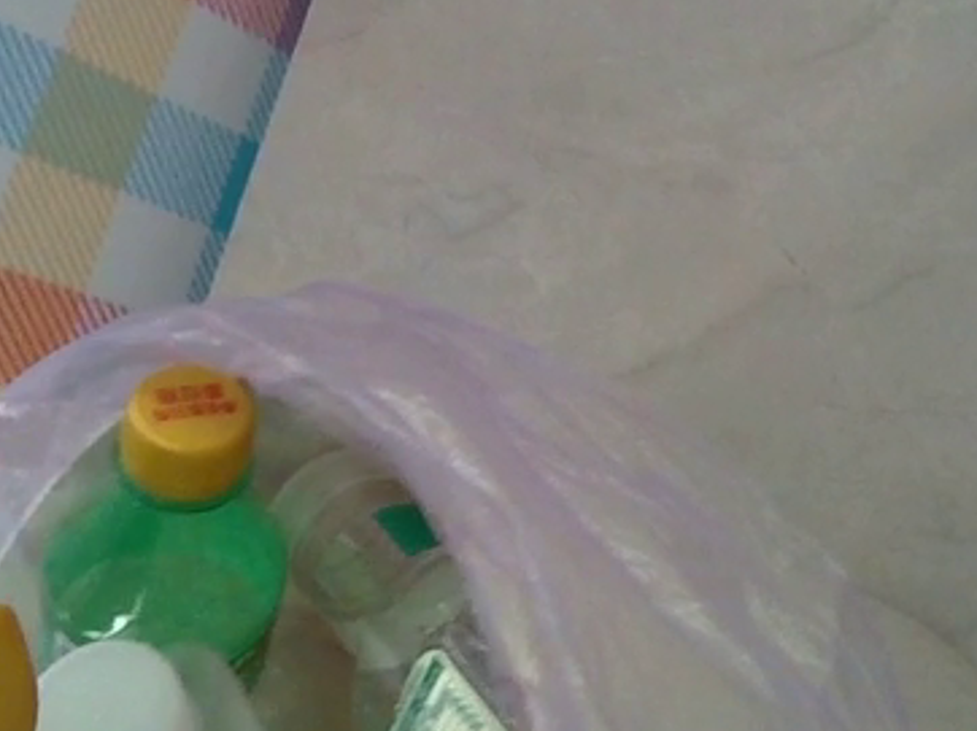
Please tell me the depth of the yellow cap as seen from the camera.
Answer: 238 millimetres
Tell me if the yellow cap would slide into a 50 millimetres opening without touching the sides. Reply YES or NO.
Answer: YES
